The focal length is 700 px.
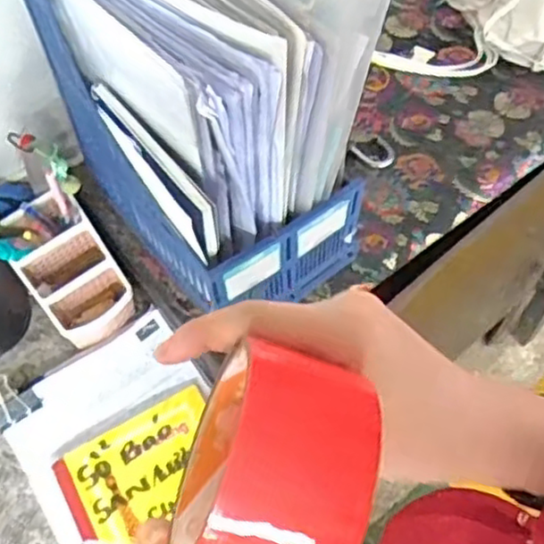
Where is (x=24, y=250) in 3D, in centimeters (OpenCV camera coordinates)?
(-25.8, -2.2, 72.3)

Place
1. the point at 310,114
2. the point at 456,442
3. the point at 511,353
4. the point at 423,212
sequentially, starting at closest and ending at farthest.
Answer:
the point at 456,442 → the point at 310,114 → the point at 423,212 → the point at 511,353

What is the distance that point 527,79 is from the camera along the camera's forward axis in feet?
2.825

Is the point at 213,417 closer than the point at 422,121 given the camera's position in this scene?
Yes

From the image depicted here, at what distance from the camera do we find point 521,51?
0.838 meters

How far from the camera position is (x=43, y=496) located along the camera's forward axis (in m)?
0.711

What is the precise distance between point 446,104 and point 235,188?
38.9 centimetres

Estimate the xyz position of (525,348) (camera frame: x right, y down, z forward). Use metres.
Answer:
(0.564, 0.171, 1.601)

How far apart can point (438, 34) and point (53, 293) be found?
1.910 ft

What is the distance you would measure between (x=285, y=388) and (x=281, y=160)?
351 millimetres

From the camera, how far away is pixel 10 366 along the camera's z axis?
2.601 ft

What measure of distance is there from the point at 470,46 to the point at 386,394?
74.2 centimetres

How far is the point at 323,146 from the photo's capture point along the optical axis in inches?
23.11

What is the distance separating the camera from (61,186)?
2.411 ft

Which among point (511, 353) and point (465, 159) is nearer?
point (465, 159)

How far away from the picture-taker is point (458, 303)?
1.429m

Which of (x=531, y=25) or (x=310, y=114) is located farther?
(x=531, y=25)

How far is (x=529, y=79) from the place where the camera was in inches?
33.89

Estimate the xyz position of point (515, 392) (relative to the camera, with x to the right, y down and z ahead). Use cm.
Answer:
(10.5, 5.2, 31.0)

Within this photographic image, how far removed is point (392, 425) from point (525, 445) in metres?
0.070

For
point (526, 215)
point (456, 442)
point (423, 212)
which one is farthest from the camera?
point (526, 215)

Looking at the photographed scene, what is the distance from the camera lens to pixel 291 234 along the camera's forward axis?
0.624 meters

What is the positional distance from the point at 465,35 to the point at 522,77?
3.88 inches
